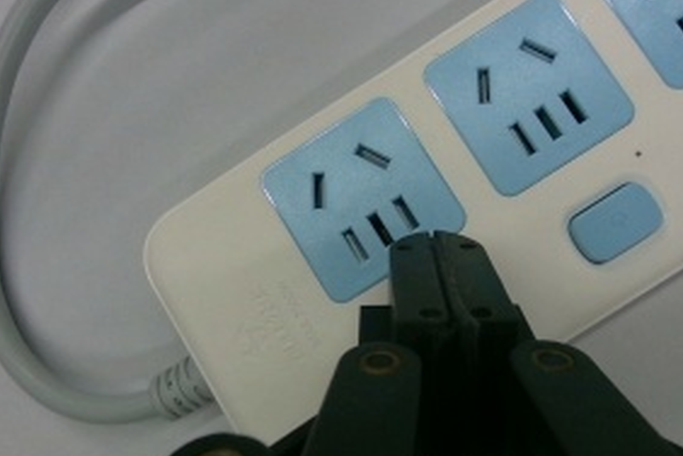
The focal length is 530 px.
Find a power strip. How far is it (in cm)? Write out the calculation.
Pixel: (504, 156)
Edges: (448, 30), (622, 308)
Size in the image = √((622 - 448)² + (308 - 30)²) = 328 px
Real size ≈ 7.0 cm
Depth = focal length × real size / size in the image = 530 × 7.0 / 328 = 11.3 cm
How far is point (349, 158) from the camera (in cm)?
11.4
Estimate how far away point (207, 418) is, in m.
0.142
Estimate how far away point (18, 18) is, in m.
0.137
